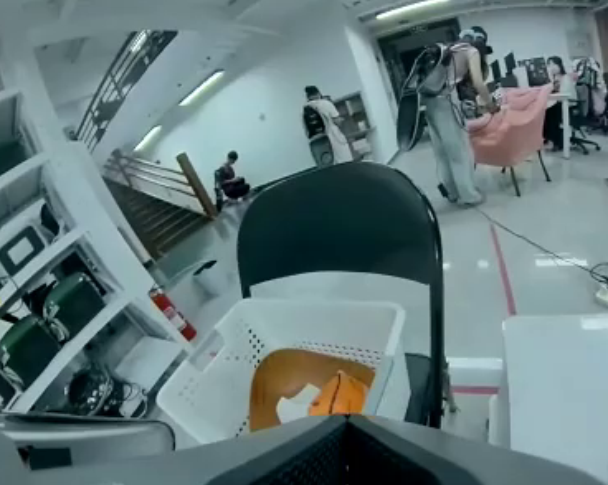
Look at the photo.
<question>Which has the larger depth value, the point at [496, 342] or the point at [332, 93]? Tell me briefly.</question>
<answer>The point at [332, 93], by depth.</answer>
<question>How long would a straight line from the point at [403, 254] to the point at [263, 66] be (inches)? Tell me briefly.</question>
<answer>Best guess: 192 inches.</answer>
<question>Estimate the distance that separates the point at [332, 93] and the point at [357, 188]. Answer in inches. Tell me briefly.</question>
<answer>About 160 inches apart.</answer>
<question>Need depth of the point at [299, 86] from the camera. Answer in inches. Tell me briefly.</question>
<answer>Depth: 155 inches.</answer>
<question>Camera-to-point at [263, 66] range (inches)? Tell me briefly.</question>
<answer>Estimated at 159 inches.</answer>
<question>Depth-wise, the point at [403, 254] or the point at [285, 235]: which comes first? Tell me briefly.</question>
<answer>The point at [403, 254] is nearer the lens.</answer>
